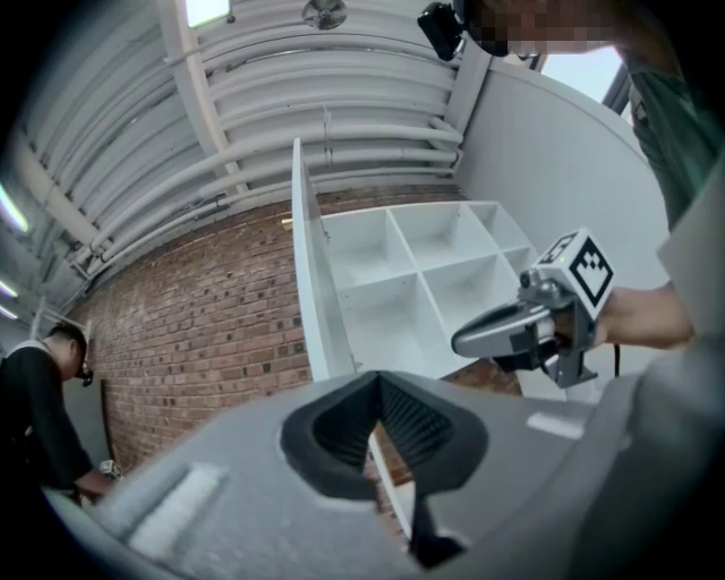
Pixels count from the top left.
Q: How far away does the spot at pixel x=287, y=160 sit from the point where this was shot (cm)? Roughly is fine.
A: 87 cm.
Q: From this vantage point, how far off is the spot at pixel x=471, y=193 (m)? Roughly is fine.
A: 1.25 m.
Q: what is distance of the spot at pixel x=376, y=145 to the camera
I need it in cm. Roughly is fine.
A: 104 cm.
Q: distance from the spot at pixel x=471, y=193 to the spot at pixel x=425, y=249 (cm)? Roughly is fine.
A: 94 cm.
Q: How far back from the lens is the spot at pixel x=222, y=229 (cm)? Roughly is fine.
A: 99 cm.
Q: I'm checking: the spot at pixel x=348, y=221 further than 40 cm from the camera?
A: Yes.
